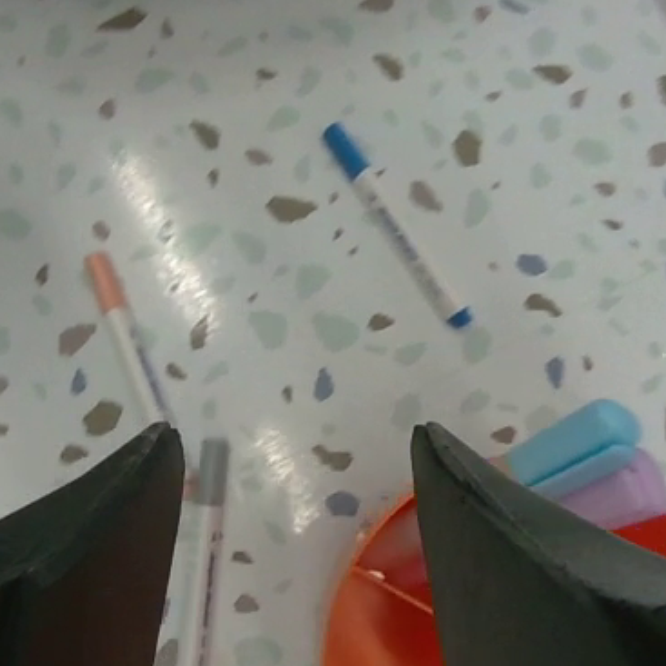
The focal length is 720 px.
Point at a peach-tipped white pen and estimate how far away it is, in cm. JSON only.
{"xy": [107, 285], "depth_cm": 33.9}
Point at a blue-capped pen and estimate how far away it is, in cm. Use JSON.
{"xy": [345, 151], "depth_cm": 36.6}
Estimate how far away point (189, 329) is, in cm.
34.7
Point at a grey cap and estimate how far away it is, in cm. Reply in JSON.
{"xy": [216, 449], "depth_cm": 33.5}
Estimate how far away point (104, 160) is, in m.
0.361
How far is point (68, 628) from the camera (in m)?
0.078
